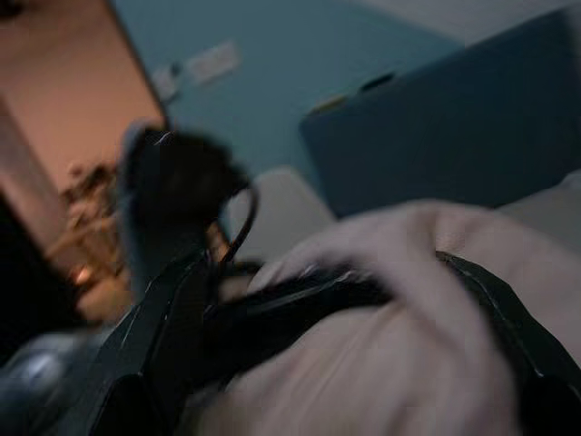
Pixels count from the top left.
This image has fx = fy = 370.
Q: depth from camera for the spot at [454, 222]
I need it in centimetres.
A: Maybe 11.6cm.
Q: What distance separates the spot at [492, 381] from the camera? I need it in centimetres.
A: Estimated at 7.2cm.
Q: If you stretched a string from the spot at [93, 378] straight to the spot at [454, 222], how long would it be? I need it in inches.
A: Just about 4.1in.
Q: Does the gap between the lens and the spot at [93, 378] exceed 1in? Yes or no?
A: yes
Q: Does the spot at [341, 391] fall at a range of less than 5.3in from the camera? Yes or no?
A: yes
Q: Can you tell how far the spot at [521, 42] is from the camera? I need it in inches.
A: Looks like 32.6in.
